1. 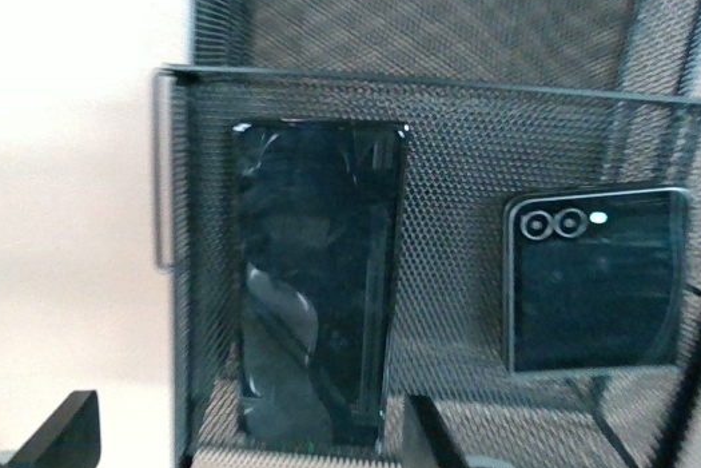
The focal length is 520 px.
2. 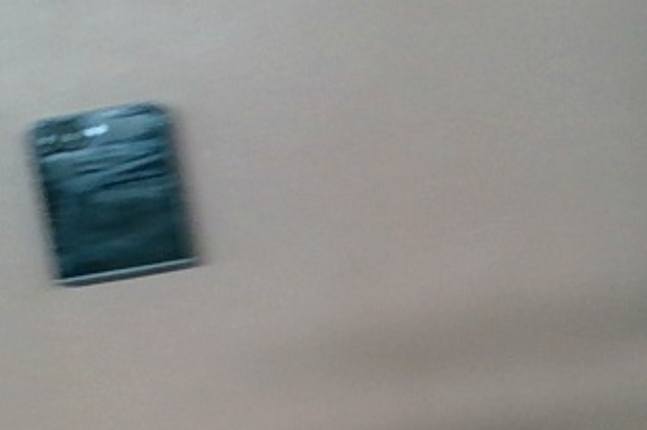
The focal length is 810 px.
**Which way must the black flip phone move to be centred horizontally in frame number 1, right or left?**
Left.

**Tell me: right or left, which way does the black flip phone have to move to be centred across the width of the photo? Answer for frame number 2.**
Right.

